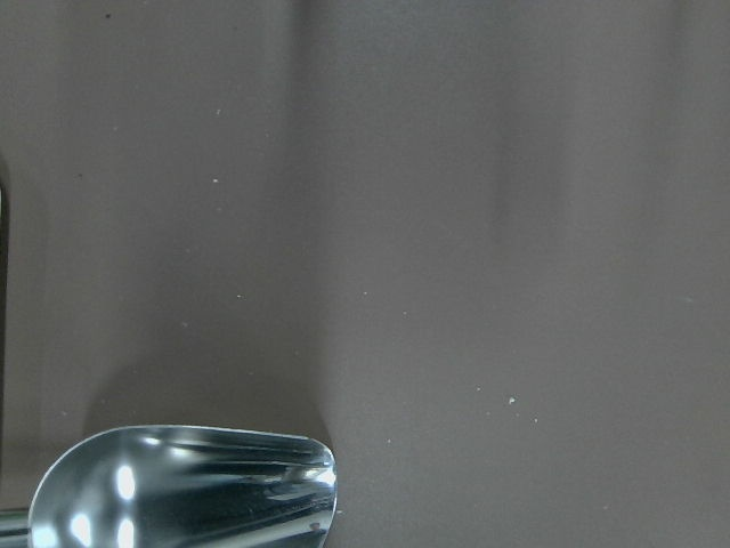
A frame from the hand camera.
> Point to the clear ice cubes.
Not visible.
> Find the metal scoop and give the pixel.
(187,485)
